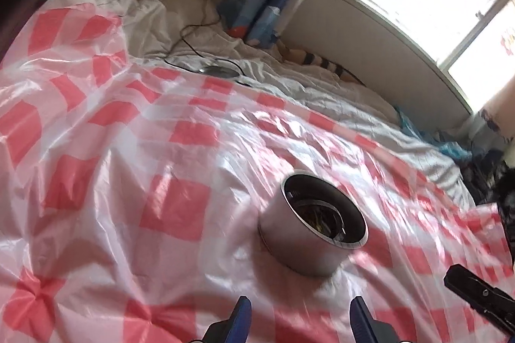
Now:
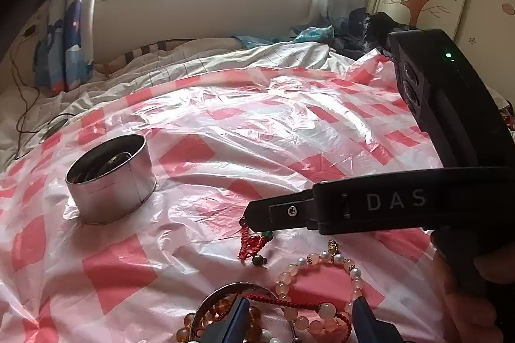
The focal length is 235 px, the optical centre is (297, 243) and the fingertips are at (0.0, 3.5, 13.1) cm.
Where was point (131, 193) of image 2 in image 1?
[333, 264]
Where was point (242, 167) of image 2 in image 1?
[406, 293]
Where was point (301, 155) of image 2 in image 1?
[435, 304]
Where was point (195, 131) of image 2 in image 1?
[381, 227]
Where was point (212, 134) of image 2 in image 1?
[392, 241]
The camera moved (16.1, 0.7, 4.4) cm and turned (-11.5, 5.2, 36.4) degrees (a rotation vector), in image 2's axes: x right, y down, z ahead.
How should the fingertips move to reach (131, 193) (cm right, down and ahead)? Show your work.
Match in image 1: (333, 264)
Lens distortion: too large to triangulate
Depth by eye ~ 17.2 cm
Right of the camera ~ -15.2 cm
Down from the camera ~ -4.6 cm
From the fingertips = (right, down, depth) - fingertips = (-15.2, -4.6, 17.2) - (0.0, 3.5, 13.1) = (-15.2, -8.1, 4.1) cm
Between the fingers? no
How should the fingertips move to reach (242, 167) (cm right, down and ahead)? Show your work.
Match in image 1: (406, 293)
Lens distortion: too large to triangulate
Depth by eye ~ 22.5 cm
Right of the camera ~ -5.6 cm
Down from the camera ~ -7.7 cm
From the fingertips = (right, down, depth) - fingertips = (-5.6, -7.7, 22.5) - (0.0, 3.5, 13.1) = (-5.6, -11.2, 9.4) cm
Between the fingers? no
